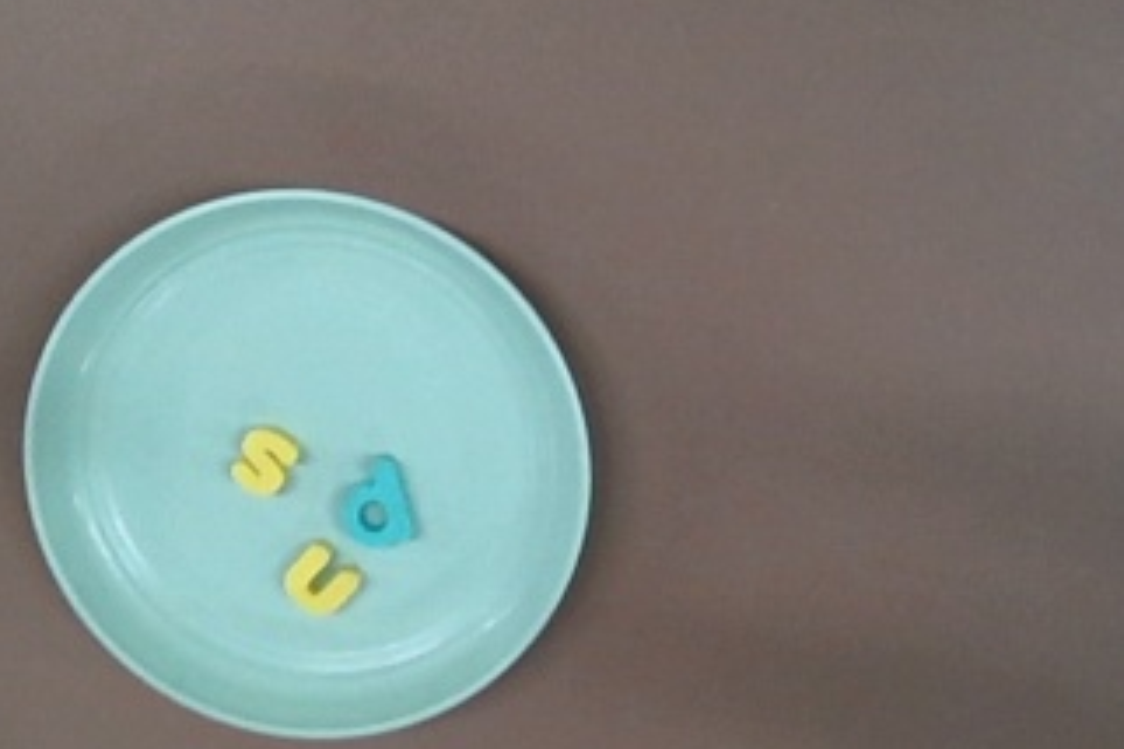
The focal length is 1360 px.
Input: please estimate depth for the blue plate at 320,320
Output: 18.8 in
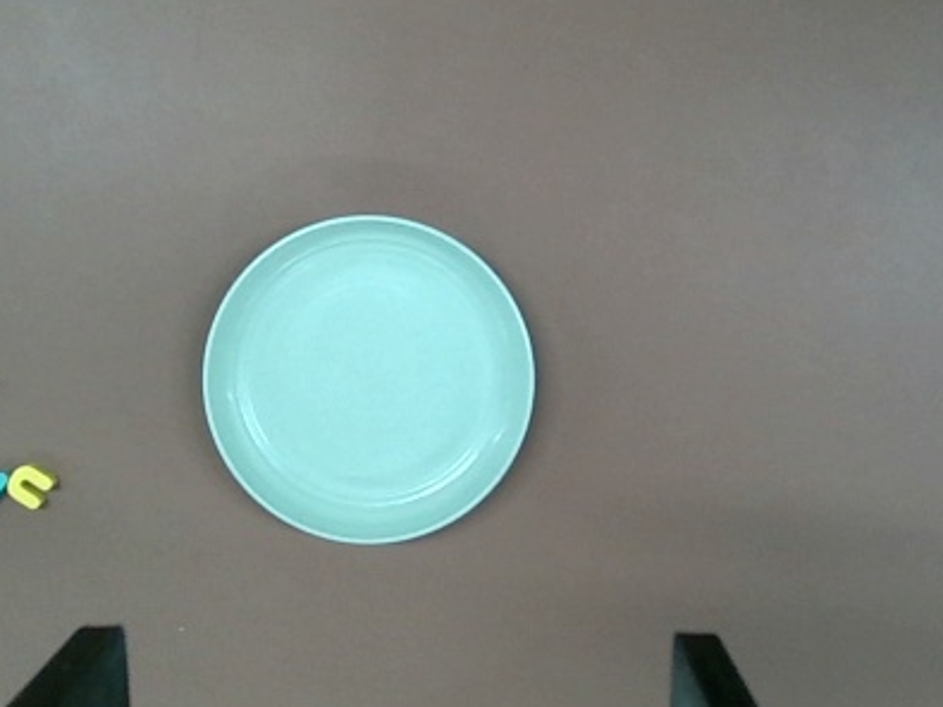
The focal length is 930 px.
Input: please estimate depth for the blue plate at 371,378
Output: 22.7 in
